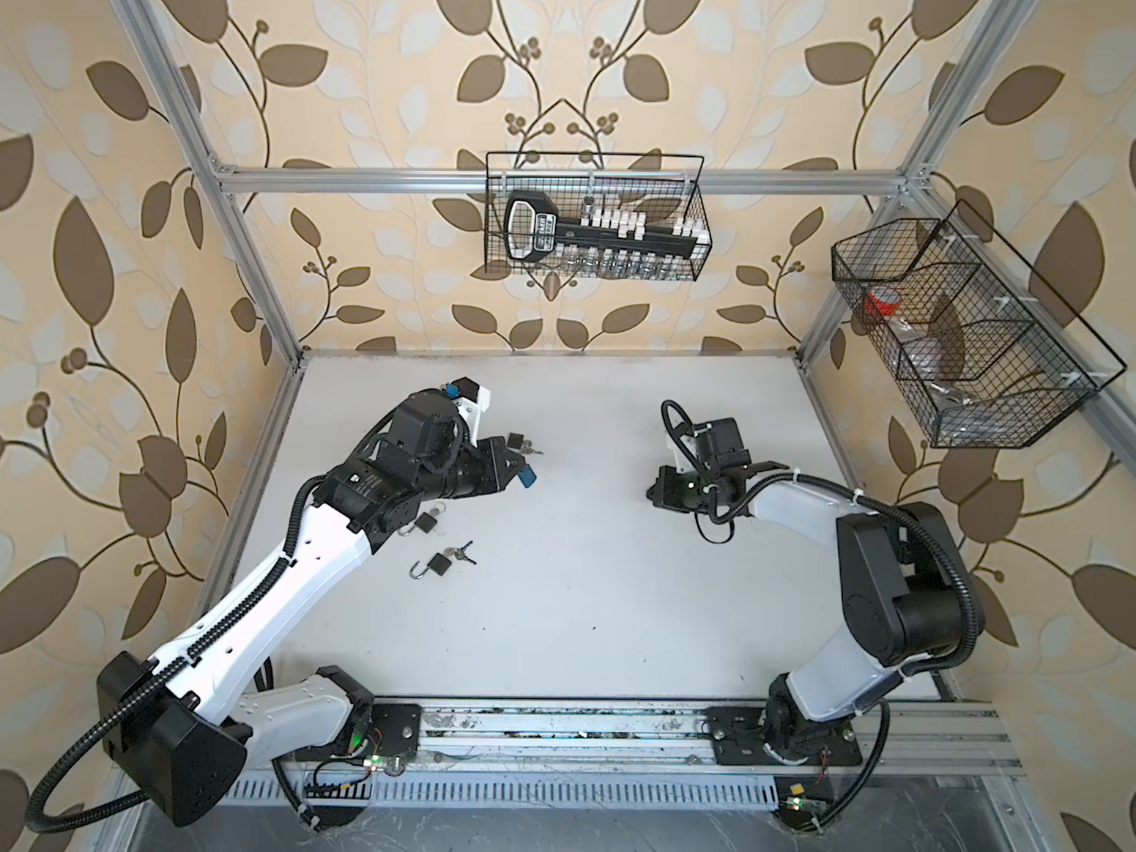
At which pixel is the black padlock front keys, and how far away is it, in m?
(440, 563), 0.915 m
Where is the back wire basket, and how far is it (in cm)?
(548, 216), 84.0 cm
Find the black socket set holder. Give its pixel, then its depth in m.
(535, 228), 0.858 m
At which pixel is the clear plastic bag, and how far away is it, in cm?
(963, 418), 64.8 cm
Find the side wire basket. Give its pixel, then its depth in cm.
(978, 371), 75.9 cm
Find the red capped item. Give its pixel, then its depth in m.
(880, 299), 0.892 m
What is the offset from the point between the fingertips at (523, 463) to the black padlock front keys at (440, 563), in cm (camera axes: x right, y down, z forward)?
-13.9, 18.9, 18.0
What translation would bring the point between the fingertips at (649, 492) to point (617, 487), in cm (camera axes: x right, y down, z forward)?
-5.1, -0.5, 2.8
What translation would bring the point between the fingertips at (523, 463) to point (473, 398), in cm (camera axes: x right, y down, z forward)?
-6.3, -8.8, -5.5
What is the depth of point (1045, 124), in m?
0.706
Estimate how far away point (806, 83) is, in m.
0.830
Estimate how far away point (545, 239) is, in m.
0.874
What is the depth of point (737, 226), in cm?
102.2
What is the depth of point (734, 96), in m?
0.851
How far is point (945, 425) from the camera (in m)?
0.661
